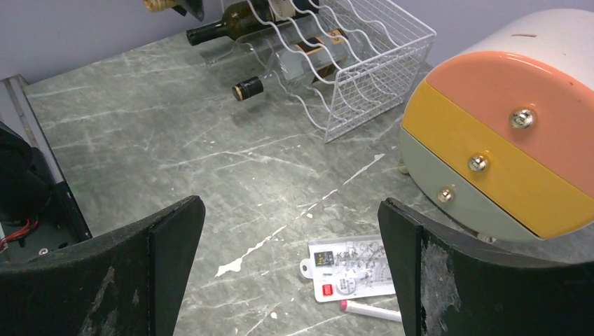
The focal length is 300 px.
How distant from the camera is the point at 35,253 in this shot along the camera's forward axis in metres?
0.38

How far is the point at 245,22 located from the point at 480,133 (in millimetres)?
482

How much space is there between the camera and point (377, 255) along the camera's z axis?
0.42 m

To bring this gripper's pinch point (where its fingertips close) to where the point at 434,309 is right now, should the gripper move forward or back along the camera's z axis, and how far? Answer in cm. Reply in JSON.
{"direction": "back", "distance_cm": 6.1}

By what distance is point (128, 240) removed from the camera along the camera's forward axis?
0.291 feet

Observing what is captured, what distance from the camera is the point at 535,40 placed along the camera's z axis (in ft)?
0.99

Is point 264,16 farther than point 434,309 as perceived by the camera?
Yes

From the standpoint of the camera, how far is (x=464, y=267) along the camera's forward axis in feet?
0.23

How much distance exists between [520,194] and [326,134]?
27.8 cm

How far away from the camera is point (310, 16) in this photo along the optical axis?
665 mm

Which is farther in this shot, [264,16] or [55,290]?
[264,16]

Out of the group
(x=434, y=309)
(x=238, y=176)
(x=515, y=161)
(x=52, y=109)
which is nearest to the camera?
(x=434, y=309)

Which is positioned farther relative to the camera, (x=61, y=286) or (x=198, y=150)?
(x=198, y=150)

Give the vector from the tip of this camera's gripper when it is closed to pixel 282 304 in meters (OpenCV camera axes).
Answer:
(-0.019, 0.152, 0.227)

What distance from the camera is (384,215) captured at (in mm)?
140

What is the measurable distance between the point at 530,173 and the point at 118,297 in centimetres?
37.6

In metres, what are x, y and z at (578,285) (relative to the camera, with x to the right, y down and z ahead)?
(0.042, 0.018, 0.045)

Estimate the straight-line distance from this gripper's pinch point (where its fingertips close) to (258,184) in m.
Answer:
0.33

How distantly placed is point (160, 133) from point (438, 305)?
0.52 metres

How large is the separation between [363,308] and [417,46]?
0.39 meters

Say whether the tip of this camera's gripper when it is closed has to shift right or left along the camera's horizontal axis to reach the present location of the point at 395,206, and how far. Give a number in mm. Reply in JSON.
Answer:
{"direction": "right", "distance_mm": 44}

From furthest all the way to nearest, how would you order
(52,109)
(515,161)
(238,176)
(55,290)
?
(52,109) > (238,176) > (515,161) > (55,290)

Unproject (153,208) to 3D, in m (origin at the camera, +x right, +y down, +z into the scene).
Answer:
(-0.215, 0.061, 0.435)

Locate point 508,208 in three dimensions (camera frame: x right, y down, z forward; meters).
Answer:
(0.245, 0.050, 0.358)

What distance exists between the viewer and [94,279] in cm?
7.1

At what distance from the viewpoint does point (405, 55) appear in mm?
467

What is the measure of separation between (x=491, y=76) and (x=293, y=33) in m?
0.43
